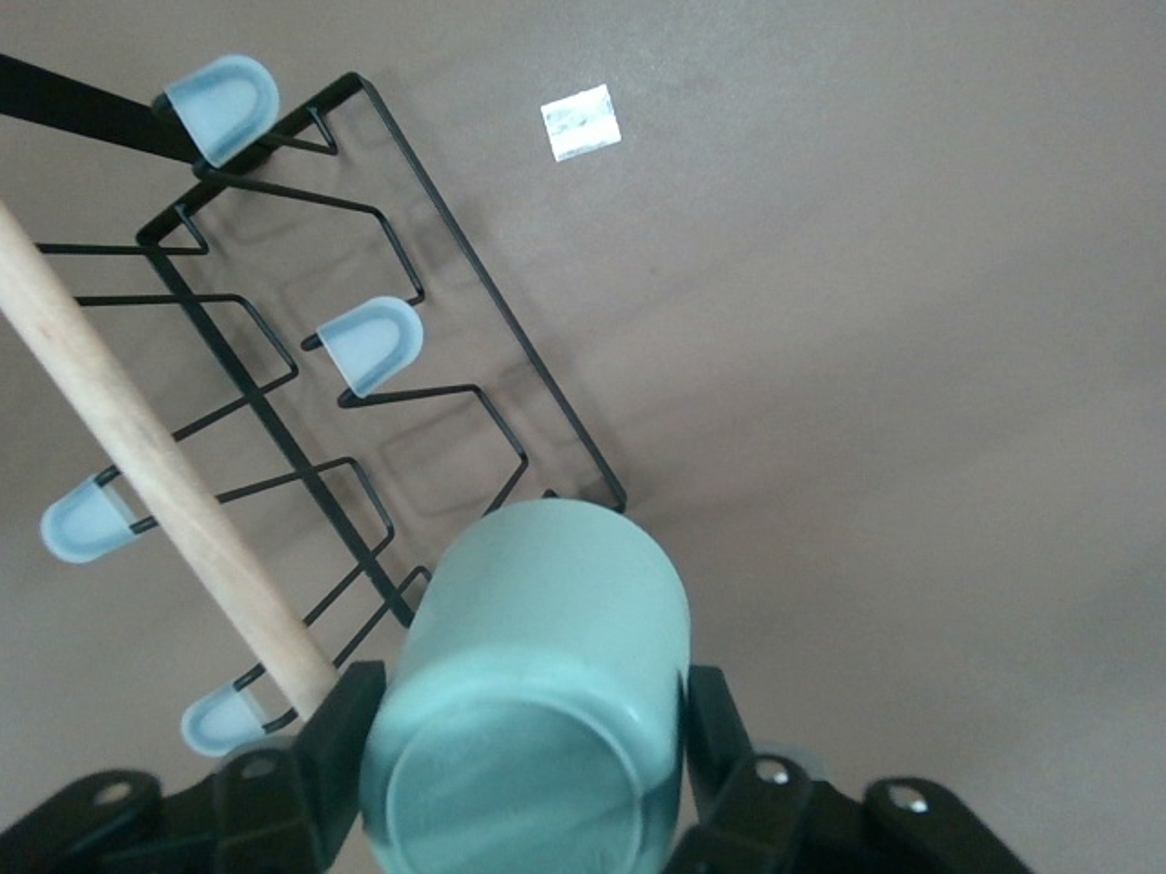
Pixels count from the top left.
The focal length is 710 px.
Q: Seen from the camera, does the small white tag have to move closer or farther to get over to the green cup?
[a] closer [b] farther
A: a
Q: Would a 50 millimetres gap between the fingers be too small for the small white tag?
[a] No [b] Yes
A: a
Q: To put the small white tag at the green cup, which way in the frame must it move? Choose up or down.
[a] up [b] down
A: b
